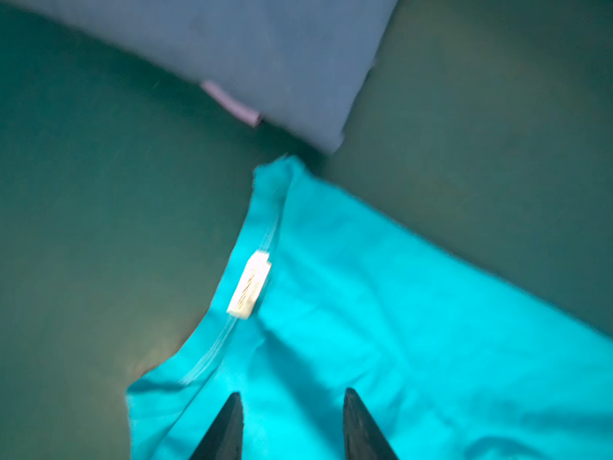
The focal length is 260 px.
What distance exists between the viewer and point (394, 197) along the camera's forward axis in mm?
192

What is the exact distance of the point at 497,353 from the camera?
7.53 inches

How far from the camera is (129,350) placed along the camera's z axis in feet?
0.588

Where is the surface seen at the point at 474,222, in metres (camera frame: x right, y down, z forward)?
(0.122, -0.005, 0.194)

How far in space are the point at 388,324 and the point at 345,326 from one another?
31 millimetres

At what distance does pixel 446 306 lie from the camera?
0.624 ft

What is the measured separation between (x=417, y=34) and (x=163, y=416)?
0.316 meters

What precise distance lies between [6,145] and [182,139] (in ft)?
0.426

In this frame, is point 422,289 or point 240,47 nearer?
point 240,47

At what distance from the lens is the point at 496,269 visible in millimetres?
194

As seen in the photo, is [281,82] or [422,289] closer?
[281,82]

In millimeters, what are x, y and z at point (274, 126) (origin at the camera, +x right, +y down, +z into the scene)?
(-24, -70, 189)

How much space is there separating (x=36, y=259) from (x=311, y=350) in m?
0.211

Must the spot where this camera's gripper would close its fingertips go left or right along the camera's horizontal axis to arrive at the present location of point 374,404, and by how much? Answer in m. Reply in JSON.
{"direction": "right", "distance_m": 0.055}

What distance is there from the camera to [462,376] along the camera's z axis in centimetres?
18.9

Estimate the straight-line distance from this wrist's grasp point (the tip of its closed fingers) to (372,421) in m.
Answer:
0.031

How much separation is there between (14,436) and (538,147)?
1.421 feet

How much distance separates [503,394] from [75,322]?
12.42 inches

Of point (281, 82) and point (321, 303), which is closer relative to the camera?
point (281, 82)

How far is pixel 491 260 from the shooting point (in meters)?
0.194

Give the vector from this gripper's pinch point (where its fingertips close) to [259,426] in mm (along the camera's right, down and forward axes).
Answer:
(-29, 79, 88)

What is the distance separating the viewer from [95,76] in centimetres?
18.3

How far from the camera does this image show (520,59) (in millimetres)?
199

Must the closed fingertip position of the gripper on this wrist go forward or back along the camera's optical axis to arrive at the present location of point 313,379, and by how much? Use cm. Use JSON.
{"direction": "forward", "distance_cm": 9.2}

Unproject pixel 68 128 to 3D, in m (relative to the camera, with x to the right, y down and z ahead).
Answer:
(-0.175, -0.070, 0.181)
